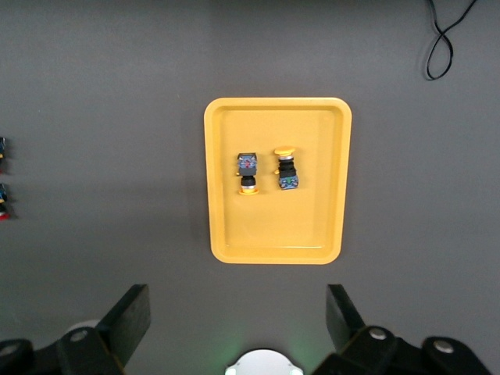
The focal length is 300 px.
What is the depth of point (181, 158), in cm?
60.4
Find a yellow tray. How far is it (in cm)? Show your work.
Position in the image: (276, 226)
Opposite edges: (278, 98), (278, 262)
Span in pixels = 262 - 98 = 164 px
Real span ≈ 33.2 cm
Distance from the camera = focal length × real span / span in pixels = 300 × 33.2 / 164 = 60.7 cm
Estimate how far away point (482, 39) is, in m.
0.522
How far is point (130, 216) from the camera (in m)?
0.645
